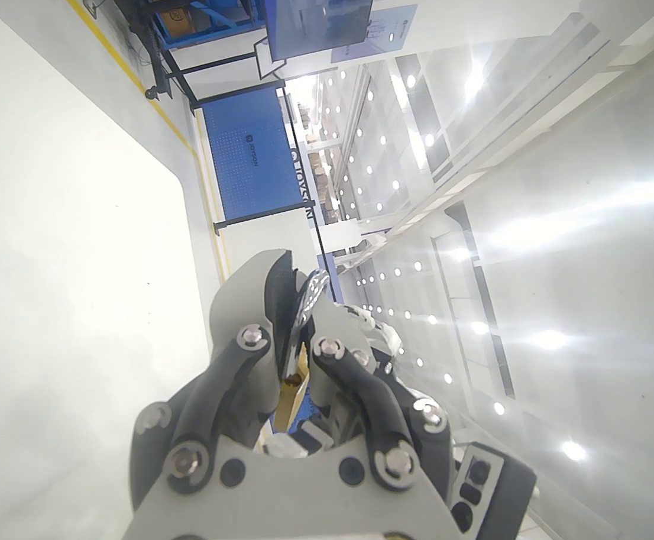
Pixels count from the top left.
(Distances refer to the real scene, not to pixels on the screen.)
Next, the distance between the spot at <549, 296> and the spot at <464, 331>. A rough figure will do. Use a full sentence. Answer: The straight-line distance between the spot at <549, 296> and the spot at <464, 331> is 218 cm.
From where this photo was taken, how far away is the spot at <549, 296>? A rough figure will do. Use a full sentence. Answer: The spot at <549, 296> lies at roughly 452 cm from the camera.
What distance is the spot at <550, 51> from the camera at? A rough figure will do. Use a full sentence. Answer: Looking through the camera, the spot at <550, 51> is about 349 cm away.
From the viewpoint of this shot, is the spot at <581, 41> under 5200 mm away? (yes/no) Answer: Yes
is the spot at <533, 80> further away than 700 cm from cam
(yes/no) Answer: No
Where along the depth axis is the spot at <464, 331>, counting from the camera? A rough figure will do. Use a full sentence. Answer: The spot at <464, 331> appears at a camera distance of 643 cm.
